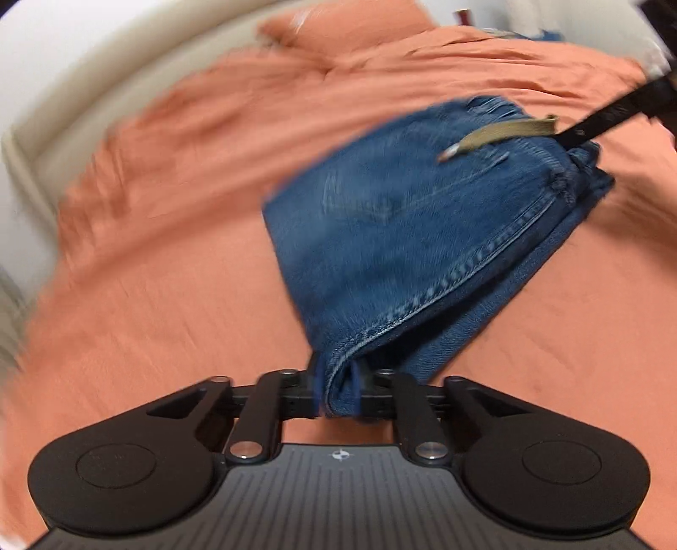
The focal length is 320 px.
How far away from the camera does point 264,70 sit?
2.578 feet

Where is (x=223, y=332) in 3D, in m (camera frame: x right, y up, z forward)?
(-0.103, -0.045, 0.263)

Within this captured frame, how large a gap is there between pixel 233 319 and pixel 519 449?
25.5 centimetres

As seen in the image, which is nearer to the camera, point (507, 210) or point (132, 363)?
point (507, 210)

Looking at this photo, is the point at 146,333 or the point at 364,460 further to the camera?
the point at 146,333

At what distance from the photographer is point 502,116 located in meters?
0.267

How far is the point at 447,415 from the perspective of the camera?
0.086 m

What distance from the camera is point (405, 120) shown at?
12.56 inches

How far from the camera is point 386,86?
1.867 feet

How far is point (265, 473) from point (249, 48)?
1351 millimetres

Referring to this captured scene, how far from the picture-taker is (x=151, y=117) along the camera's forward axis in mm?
748

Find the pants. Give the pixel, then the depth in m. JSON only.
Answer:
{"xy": [406, 237], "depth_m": 0.199}

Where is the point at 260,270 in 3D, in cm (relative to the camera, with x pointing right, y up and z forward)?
(-7.7, 1.2, 30.4)

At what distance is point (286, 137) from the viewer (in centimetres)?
51.7

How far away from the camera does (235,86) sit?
0.774m

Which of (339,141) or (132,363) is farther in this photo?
(339,141)

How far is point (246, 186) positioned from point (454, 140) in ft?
0.970

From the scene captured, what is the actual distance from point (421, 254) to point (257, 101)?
81.2cm
